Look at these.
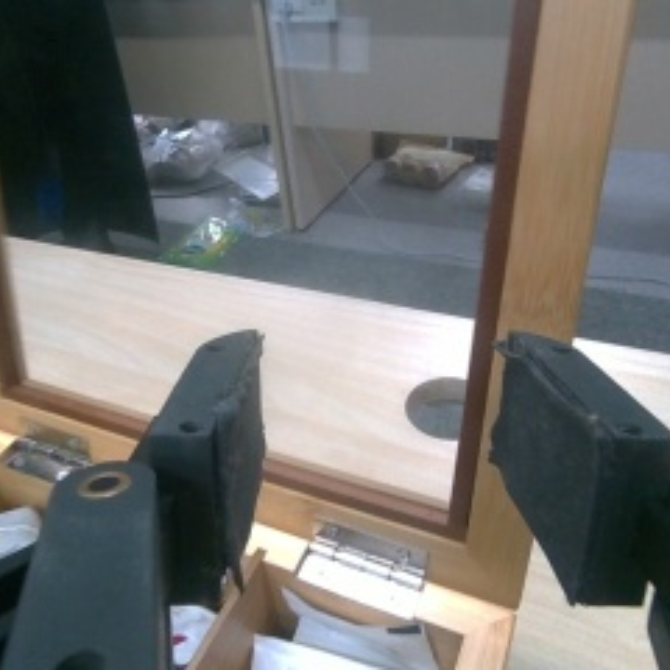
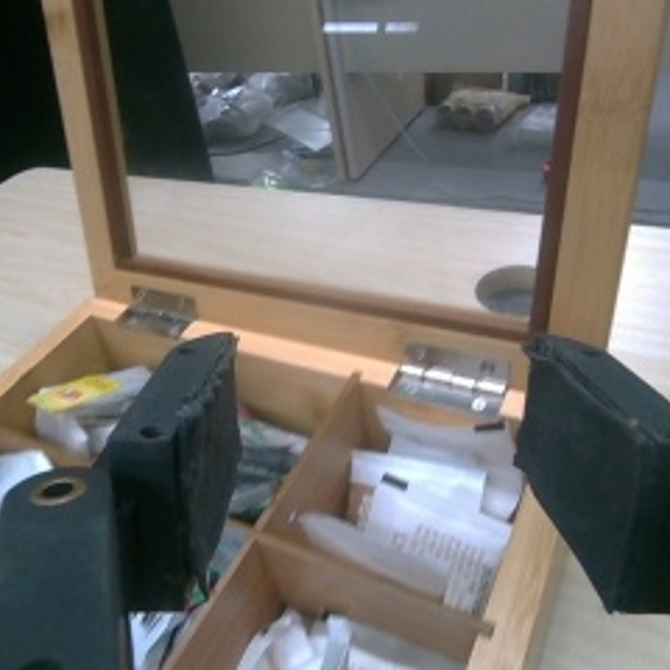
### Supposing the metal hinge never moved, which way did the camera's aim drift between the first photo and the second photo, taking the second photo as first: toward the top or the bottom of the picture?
the top

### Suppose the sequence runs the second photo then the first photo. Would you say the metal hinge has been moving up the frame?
no

